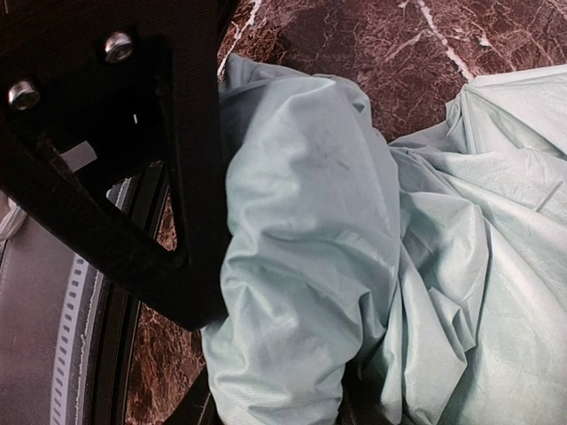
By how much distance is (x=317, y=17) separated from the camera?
0.685ft

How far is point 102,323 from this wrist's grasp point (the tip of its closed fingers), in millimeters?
174

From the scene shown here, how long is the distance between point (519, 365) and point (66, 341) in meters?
0.32

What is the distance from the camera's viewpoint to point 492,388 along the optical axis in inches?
2.82

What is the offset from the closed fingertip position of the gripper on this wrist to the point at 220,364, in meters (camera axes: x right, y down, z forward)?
(-0.013, -0.017, -0.030)

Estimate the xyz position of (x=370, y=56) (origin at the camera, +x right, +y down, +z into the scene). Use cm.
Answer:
(6.0, -9.8, 16.7)

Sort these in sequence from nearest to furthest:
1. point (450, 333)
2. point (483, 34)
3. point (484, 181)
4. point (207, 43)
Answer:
point (207, 43) < point (450, 333) < point (484, 181) < point (483, 34)

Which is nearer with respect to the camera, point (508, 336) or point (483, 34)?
point (508, 336)

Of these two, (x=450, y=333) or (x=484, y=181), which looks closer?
(x=450, y=333)

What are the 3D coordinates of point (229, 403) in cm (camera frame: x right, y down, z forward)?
(-1.0, 4.4, 6.0)

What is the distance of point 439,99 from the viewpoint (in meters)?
0.13

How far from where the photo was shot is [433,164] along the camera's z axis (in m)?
0.11

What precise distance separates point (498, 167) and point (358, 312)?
0.09 m

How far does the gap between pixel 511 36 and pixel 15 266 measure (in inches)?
25.56

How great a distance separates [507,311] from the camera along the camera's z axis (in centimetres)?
7.5

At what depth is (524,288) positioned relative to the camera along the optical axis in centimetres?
7.2

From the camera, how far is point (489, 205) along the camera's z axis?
0.09 m

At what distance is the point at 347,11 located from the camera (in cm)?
19.4

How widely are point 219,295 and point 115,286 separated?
0.589 feet

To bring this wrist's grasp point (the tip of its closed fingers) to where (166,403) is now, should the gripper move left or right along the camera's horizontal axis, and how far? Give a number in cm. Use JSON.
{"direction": "left", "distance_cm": 2.8}

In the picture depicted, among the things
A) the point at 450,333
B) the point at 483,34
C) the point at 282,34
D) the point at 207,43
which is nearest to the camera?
the point at 207,43

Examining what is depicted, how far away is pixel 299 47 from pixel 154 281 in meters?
0.20

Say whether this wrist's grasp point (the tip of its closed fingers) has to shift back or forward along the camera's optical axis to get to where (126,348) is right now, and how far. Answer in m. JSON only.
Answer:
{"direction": "forward", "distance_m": 0.084}

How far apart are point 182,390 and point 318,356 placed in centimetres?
3.9

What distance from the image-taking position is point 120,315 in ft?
0.63

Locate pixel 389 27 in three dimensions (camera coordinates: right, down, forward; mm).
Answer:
(77, -126, 169)
